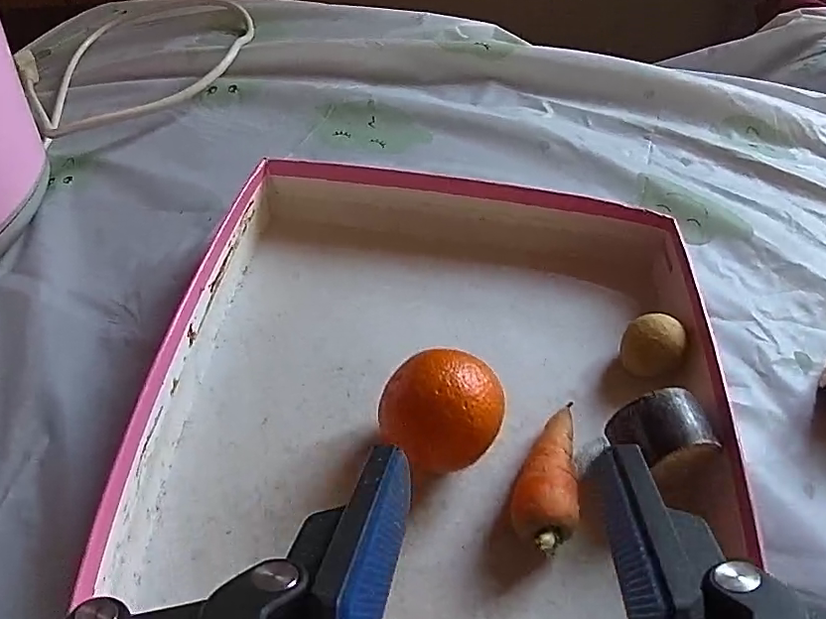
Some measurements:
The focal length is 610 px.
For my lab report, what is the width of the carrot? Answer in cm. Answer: Approximately 1.9 cm
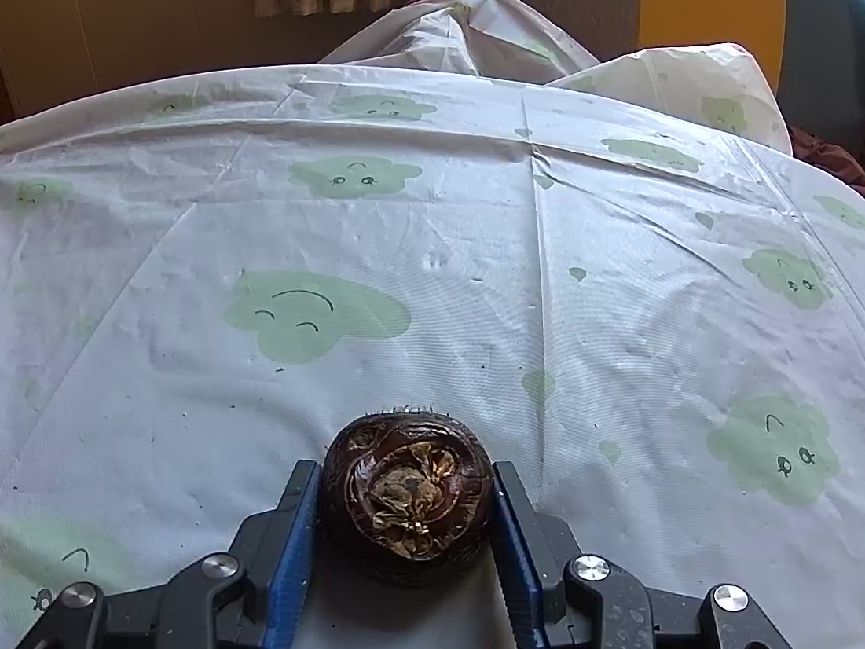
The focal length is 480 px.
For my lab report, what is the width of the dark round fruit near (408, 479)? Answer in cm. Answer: Approximately 3.9 cm
